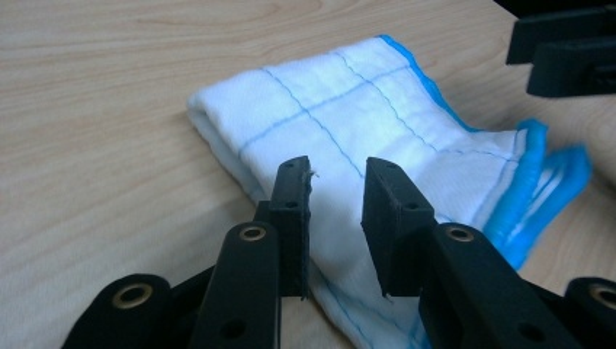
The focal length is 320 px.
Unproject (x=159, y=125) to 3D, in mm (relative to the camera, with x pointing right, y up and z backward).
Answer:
(-66, 22, -140)

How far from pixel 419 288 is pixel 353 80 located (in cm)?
11.4

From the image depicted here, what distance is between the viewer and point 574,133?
253 mm

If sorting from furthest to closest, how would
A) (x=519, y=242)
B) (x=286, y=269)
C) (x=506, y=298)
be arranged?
1. (x=519, y=242)
2. (x=286, y=269)
3. (x=506, y=298)

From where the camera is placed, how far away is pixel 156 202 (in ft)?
0.39

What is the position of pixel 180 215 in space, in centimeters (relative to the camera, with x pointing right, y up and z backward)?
(-4.8, -1.6, -11.9)

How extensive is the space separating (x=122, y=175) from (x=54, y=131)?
0.03 metres

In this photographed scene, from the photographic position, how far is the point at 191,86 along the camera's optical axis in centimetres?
15.9

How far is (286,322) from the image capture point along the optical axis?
0.358 feet

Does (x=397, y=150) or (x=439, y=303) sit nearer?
(x=439, y=303)

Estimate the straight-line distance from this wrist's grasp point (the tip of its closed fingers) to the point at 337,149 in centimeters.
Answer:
2.5

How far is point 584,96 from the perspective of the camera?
0.459ft

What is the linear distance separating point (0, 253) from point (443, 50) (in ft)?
0.99

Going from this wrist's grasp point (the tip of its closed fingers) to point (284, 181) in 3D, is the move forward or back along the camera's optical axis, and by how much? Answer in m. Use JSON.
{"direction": "back", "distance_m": 0.027}

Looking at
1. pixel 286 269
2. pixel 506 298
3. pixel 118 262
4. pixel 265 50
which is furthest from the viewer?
pixel 265 50

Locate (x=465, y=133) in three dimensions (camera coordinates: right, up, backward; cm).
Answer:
(8.4, 2.2, -16.9)

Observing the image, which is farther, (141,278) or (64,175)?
(64,175)

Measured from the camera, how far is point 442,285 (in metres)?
0.06

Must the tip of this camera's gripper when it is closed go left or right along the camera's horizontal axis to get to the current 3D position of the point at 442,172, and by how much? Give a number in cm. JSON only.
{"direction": "right", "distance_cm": 4.7}

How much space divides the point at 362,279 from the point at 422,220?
3.8 cm

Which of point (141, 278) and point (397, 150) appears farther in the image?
point (397, 150)

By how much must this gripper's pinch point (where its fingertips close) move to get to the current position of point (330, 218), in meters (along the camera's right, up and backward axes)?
(-0.002, -0.007, 0.011)

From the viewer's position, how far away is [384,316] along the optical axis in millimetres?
93

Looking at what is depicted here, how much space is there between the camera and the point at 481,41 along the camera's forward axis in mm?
305

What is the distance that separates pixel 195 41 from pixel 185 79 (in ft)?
0.11

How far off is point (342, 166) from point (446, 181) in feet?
0.14

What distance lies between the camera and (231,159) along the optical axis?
13.3cm
